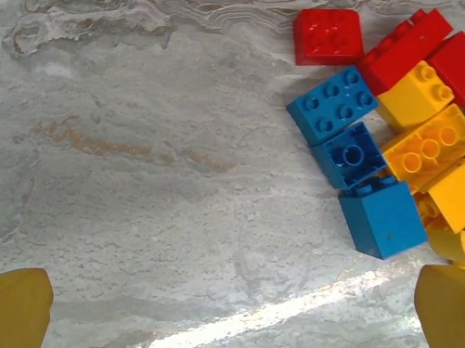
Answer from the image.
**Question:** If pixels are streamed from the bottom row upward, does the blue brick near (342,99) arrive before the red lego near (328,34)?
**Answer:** Yes.

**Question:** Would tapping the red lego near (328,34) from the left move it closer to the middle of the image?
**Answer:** No.

